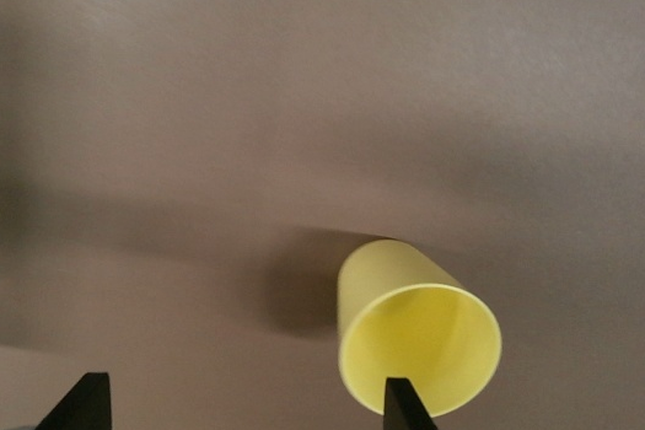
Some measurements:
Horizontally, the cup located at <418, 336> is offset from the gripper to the right.
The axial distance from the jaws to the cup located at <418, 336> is 5 in.
